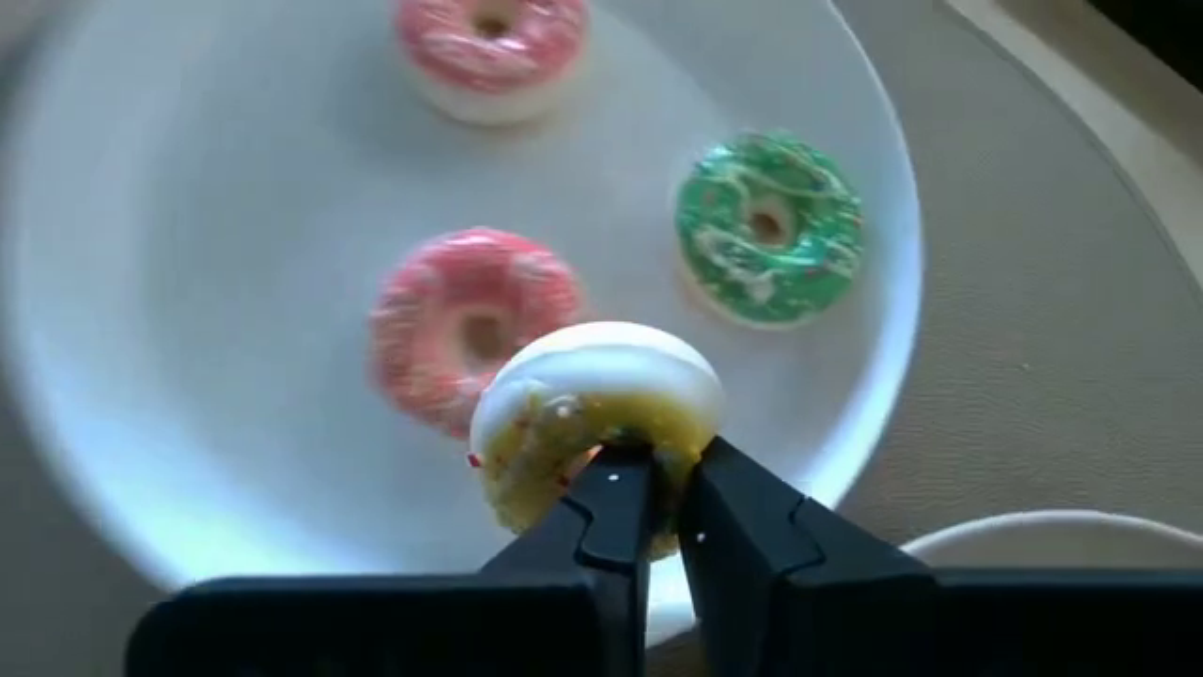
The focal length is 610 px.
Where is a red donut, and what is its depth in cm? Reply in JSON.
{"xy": [482, 292], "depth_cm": 11.8}
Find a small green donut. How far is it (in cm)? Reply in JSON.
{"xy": [765, 198], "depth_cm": 13.2}
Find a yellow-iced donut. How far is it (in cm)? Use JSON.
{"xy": [608, 378], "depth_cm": 9.0}
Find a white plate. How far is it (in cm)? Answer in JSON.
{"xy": [239, 166], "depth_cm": 13.6}
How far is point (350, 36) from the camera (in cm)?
14.5
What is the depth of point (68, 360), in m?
0.114
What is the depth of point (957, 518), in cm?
14.0
